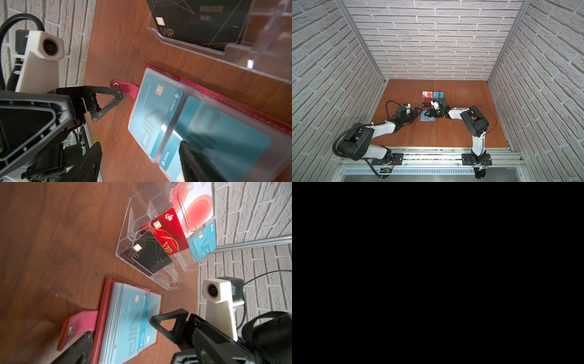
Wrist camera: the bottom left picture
For this frame, decide whether the end effector is aligned with the black VIP card near column 148, row 255 to within 2.9 centimeters.

no

For this frame, decide whether the end effector is aligned with the red VIP card near column 170, row 234 to within 4 centimeters.

no

how far is the red-and-white card near column 195, row 211 off the gripper centerline, left or right? (Unit: cm) Round it.

right: 9 centimeters

left or right to line up w/ the teal card near column 204, row 245?

right

